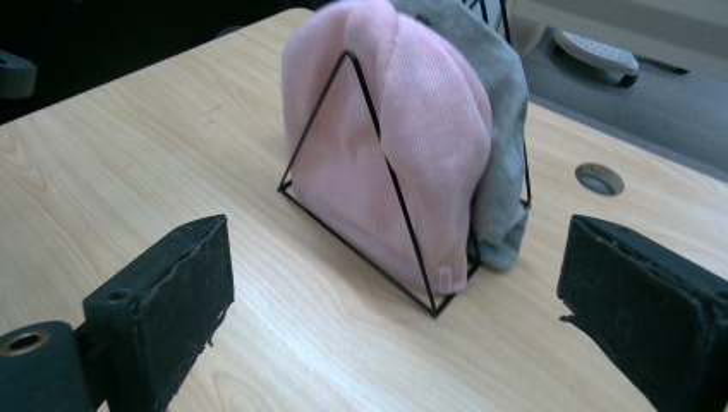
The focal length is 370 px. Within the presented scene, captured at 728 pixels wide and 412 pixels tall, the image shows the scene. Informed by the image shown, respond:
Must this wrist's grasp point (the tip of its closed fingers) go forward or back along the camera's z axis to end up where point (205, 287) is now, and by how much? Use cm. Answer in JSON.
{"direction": "back", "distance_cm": 3.5}

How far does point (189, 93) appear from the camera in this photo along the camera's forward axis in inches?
18.63

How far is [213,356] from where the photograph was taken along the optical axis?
0.264 metres

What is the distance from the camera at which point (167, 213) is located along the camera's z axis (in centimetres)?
34.6

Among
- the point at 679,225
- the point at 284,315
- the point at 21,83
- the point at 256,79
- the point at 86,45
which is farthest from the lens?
the point at 86,45

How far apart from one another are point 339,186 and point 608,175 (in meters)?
0.301

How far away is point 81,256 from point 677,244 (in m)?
0.528

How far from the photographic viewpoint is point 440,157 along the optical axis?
20.7 cm

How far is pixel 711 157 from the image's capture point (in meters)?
1.317

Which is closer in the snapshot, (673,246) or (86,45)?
(673,246)

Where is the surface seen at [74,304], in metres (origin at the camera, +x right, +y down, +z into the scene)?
(-0.222, 0.076, 0.285)

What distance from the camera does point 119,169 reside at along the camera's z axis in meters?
0.383

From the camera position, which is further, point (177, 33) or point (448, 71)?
point (177, 33)

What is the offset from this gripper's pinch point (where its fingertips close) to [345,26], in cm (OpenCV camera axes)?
(-1.8, -9.9, 8.0)

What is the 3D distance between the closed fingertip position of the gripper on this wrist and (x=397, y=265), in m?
0.191

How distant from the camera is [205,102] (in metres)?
0.462

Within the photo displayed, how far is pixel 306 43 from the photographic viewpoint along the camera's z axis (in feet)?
0.707

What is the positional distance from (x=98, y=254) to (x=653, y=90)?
2.011 metres

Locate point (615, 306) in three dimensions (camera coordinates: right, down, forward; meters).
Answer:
(0.050, 0.020, 0.074)

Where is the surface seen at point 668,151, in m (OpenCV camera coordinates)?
(1.094, -0.193, 1.326)

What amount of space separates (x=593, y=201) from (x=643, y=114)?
144.8 cm

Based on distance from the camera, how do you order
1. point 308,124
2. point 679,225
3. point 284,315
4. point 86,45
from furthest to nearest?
1. point 86,45
2. point 679,225
3. point 284,315
4. point 308,124

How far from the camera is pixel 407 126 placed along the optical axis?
0.196 metres

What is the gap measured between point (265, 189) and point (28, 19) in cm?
122.9

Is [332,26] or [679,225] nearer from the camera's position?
[332,26]

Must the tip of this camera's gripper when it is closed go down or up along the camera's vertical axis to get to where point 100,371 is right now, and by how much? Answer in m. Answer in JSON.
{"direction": "down", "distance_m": 0.019}

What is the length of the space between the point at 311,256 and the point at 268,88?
0.267 meters
